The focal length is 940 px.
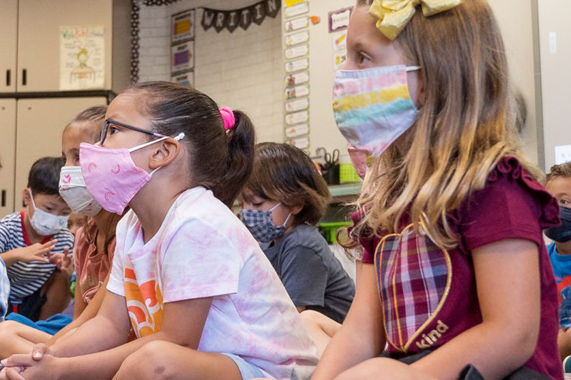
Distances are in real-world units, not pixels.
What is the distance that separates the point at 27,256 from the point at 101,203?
4.44 feet

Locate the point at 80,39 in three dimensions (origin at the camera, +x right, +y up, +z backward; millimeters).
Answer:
(-1382, 1015, -6312)

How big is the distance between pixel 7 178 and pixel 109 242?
14.5 ft

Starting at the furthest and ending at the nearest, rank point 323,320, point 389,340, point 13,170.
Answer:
point 13,170, point 323,320, point 389,340

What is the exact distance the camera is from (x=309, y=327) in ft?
7.36

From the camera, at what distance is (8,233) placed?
10.7 feet

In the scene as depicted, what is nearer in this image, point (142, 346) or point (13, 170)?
point (142, 346)

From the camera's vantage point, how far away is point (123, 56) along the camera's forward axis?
6.74 metres

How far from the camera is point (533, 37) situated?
168 inches

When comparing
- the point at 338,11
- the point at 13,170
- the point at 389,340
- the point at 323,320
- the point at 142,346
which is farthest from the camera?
the point at 13,170

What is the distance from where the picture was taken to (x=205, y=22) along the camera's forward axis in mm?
6555

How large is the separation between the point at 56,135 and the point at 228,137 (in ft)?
15.3

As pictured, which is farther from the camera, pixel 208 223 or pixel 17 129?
pixel 17 129

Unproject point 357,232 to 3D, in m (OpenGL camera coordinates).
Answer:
(0.10, -0.06, -1.29)

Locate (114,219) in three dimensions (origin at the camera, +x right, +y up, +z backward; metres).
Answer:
(-0.39, -0.07, -2.11)

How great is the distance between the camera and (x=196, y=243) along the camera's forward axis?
1535mm

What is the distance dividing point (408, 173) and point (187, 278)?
0.45 meters

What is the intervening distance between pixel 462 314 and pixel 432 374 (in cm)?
12

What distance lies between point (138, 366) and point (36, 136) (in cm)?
511

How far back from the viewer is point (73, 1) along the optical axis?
635 cm

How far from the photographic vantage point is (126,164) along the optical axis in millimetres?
1653

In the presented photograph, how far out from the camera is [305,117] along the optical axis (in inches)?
211

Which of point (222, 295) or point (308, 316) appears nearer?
point (222, 295)
